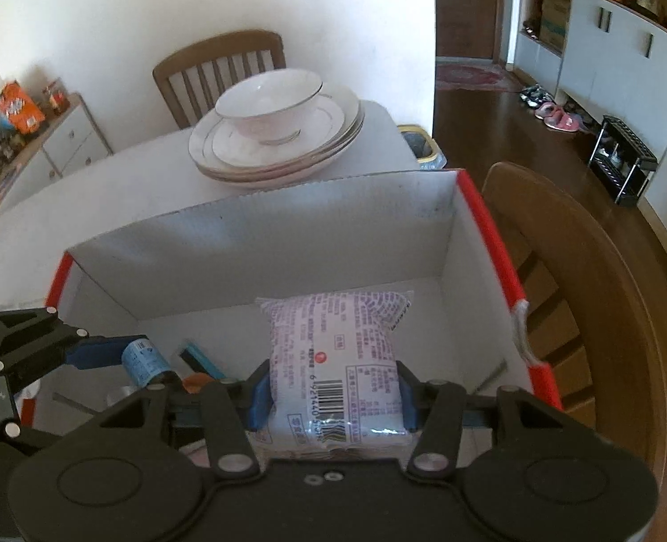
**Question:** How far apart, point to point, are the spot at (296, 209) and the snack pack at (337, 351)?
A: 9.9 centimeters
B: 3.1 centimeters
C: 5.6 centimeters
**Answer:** A

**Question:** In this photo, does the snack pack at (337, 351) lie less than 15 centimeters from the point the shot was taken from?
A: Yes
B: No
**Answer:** A

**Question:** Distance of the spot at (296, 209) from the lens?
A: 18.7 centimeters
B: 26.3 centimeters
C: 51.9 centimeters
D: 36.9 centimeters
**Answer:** A

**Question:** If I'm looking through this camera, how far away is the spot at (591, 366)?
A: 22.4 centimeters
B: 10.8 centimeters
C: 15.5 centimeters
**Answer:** A

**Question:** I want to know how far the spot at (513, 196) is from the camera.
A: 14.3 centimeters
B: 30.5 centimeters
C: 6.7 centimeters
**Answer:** B

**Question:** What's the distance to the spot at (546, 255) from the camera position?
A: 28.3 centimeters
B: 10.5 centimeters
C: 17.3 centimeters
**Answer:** A

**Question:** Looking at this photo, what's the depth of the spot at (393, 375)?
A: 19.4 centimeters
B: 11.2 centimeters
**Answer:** B

